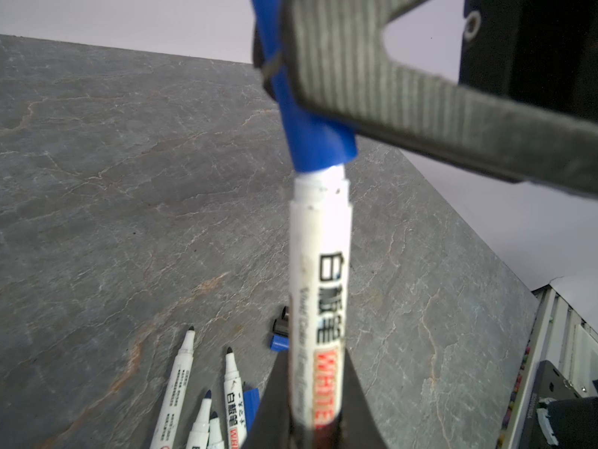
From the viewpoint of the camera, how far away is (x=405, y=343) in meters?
0.304

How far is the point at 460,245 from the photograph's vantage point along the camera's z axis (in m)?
0.471

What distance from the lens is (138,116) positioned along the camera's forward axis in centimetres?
34.4

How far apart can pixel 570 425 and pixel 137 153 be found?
0.582 m

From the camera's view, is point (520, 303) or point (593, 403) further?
point (520, 303)

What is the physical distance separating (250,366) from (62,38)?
491mm

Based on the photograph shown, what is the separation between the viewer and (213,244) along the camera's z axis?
0.281m

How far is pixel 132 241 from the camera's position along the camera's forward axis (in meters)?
0.251

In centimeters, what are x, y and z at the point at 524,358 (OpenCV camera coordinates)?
(34.1, 18.9, 37.2)

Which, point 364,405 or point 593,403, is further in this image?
point 593,403

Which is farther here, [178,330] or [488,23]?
[178,330]

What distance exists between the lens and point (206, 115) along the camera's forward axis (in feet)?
1.308

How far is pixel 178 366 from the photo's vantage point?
0.200 metres

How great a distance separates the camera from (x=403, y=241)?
414 millimetres

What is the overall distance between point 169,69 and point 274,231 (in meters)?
0.333

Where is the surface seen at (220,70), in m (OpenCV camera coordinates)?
(-0.150, -0.278, 0.488)

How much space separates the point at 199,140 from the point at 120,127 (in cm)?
9.2
